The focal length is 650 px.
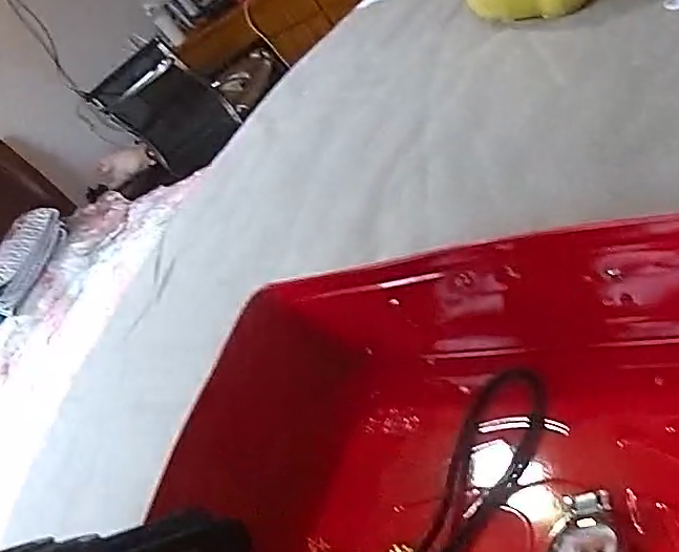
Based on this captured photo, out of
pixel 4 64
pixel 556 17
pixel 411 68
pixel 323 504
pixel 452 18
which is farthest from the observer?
pixel 4 64

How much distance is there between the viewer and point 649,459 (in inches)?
8.09

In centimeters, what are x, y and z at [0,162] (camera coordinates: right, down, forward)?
(-146.0, -54.8, 246.4)

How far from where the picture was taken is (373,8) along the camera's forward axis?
0.907 meters

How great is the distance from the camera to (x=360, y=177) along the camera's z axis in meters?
0.497

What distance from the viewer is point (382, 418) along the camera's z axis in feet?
0.999

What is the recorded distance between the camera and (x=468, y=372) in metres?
0.288

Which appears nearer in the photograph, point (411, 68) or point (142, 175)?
point (411, 68)

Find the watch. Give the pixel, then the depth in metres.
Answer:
(588, 551), 0.182 metres

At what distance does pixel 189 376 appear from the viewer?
0.450 meters

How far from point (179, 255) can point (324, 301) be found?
13.61 inches

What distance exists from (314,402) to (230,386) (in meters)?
0.051

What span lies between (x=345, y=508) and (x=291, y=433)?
0.177 feet

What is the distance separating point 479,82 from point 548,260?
1.043ft

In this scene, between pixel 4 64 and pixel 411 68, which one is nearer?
pixel 411 68

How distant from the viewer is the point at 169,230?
69.3 cm

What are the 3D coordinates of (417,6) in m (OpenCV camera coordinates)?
(0.080, -0.351, 0.782)

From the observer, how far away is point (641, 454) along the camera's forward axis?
209 mm
